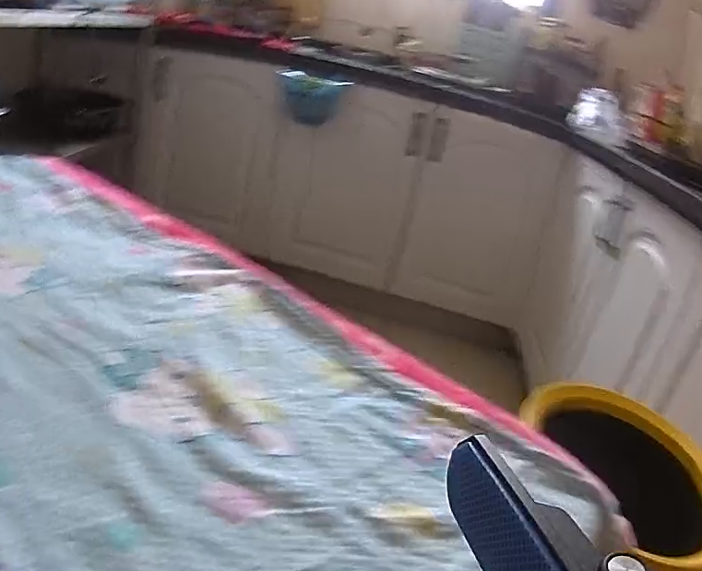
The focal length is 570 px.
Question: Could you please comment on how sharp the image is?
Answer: Rather blurry, with soft details.

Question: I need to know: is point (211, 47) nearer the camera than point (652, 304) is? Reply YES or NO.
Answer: NO

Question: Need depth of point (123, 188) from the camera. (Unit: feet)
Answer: 5.6

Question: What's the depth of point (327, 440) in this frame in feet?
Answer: 1.2

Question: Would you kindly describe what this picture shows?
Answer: A kitchen with white cabinets under a dark countertop, a patterned light blue cloth with a pink edge in the foreground, a yellow-rimmed round container, and part of a gripper at the bottom.

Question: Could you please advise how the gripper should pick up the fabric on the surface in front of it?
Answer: Pinch an edge gently and lift slowly.

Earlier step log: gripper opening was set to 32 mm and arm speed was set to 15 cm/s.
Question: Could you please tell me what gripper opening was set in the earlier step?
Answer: The gripper opening was set to 32 mm.

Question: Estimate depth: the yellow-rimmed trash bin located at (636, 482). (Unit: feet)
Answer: 1.9

